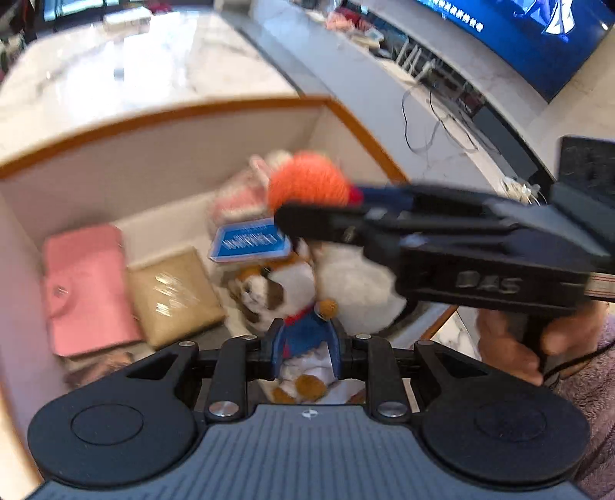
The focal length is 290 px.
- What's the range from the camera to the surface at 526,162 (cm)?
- 100.5 centimetres.
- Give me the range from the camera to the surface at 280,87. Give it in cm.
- 43.8 centimetres.
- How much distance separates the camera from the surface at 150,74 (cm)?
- 34.5 centimetres.
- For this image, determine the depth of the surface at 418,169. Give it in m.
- 1.104 metres.
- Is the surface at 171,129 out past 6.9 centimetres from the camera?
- Yes.
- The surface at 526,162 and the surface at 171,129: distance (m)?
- 1.436 metres.
